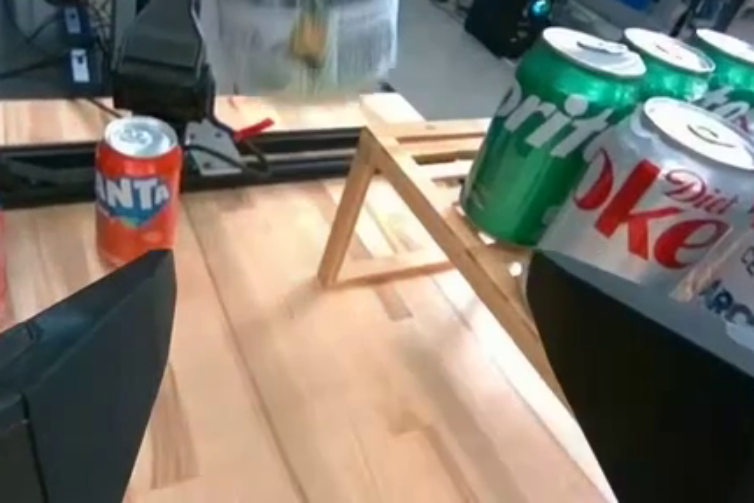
**If the image were flipped top-to-bottom, would the orange can at pixel 139,151 lie to the left or right of the silver cola can at pixel 670,188?**
left

**If the silver cola can at pixel 670,188 were pushed directly away from the orange can at pixel 139,151, would it move to the left or right in the image?**
right

**Comparing closeness to the camera, which of these claims is accurate: the orange can at pixel 139,151 is nearer or the silver cola can at pixel 670,188 is nearer?**
the silver cola can is nearer

